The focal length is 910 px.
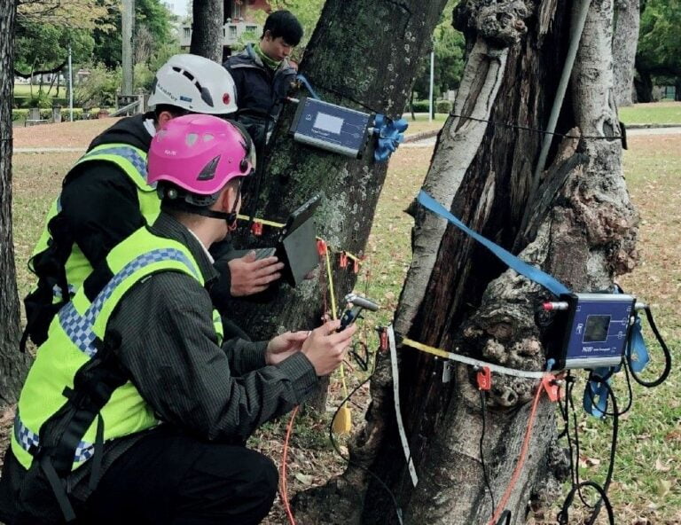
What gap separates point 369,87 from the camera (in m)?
4.23

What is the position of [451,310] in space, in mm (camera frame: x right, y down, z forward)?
(422, 183, 3438)

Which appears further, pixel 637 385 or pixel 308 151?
pixel 637 385

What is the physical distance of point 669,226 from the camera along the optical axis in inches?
480

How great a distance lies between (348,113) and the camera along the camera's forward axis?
4.19 metres

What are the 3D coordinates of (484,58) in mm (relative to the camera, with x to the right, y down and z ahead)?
(524, -740, 3297)

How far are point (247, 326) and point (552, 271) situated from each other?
180cm

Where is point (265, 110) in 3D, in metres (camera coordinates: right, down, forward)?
(-0.51, -1.04, 6.21)

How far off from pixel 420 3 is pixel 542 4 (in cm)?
103

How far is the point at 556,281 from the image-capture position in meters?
3.05

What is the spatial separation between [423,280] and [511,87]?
2.61 feet

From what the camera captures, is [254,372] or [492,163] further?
[492,163]

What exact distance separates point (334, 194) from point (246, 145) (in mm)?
1511

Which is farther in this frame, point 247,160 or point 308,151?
point 308,151

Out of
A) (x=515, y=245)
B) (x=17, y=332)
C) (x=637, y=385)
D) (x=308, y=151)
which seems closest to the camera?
(x=515, y=245)

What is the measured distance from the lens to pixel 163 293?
2.49 metres

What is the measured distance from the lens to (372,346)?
670 centimetres

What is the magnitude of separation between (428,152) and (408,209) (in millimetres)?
19667

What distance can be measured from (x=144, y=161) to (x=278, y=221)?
0.93 m

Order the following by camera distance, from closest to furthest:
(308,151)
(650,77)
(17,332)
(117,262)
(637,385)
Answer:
(117,262)
(308,151)
(17,332)
(637,385)
(650,77)

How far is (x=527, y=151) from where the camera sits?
346 centimetres

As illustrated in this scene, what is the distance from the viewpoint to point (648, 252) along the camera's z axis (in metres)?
10.7

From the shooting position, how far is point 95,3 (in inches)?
1164
